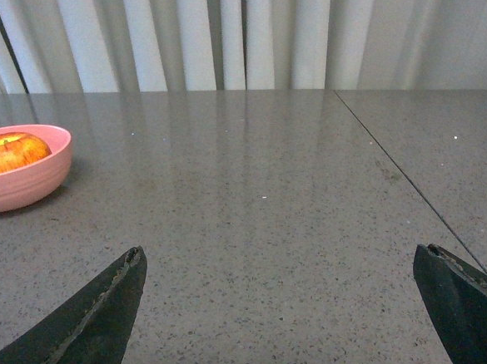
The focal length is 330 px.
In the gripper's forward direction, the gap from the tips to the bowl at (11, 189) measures 17 cm.
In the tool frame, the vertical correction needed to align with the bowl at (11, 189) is 8 cm down.
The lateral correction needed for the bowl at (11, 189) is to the left.
